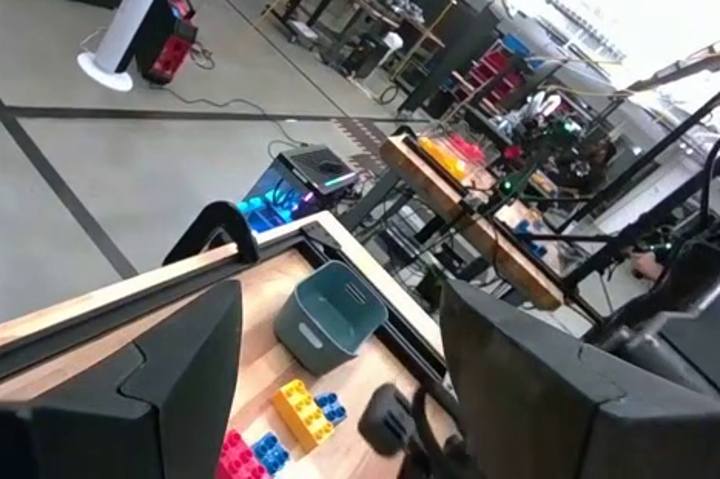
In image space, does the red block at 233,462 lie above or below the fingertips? Below
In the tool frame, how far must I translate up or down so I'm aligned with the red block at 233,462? 10.5 inches down
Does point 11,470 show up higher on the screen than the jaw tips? No
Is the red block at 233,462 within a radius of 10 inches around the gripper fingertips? No
